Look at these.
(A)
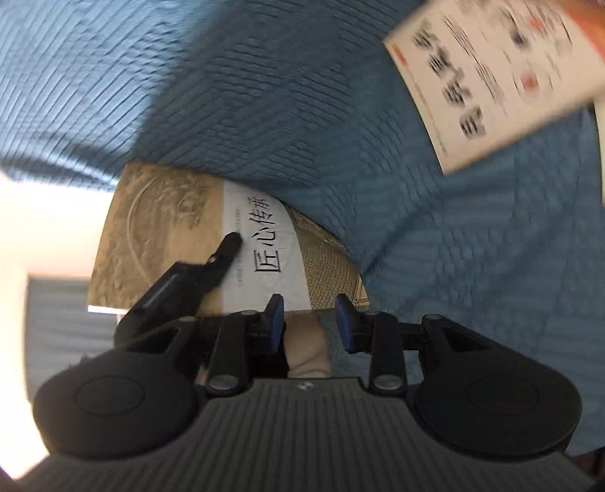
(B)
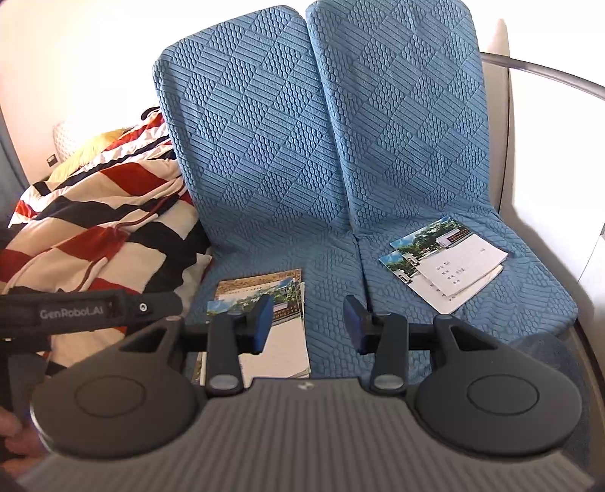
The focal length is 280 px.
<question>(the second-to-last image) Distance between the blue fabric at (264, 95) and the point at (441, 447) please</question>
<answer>The real-world distance between the blue fabric at (264, 95) and the point at (441, 447) is approximately 29.4 centimeters.</answer>
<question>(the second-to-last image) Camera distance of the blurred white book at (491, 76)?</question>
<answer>The depth of the blurred white book at (491, 76) is 13.3 centimeters.</answer>
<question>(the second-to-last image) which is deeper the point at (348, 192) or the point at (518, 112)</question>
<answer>Ranking the point at (348, 192) and the point at (518, 112) by depth, the farther comes out as the point at (348, 192).</answer>
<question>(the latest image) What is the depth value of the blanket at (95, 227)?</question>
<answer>From where the picture was taken, the blanket at (95, 227) is about 50.2 centimeters away.</answer>
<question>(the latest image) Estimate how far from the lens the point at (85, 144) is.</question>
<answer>The point at (85, 144) sits 139.3 centimeters from the camera.</answer>
